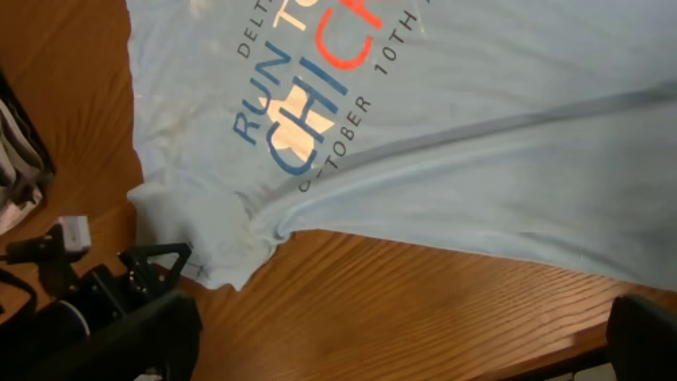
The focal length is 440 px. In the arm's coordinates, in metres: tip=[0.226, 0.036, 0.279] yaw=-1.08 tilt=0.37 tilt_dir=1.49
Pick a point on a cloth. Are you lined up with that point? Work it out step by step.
Cloth: at (524, 87)
Spot straight below the gripper: (515, 122)
Offset right in the picture: about 0.006 m
Offset up in the picture: about 0.028 m
Picture right, in the arm's axes = (cos(yaw), sin(yaw)) = (cos(-1.08), sin(-1.08)) = (0.471, -0.882)
Picture up, in the arm's axes = (-sin(yaw), cos(yaw)) = (0.882, 0.471)
Move = offset right * picture right + offset up * picture up = 0.006 * (0.471, -0.882) + 0.028 * (0.882, 0.471) = (0.028, 0.008) m
Goal = tip + move = (0.226, 0.036) + (0.028, 0.008) = (0.254, 0.044) m
Length of the move = sqrt(0.028^2 + 0.008^2) = 0.029 m
Lined up (within 0.02 m)? 0.029 >= 0.02, so no
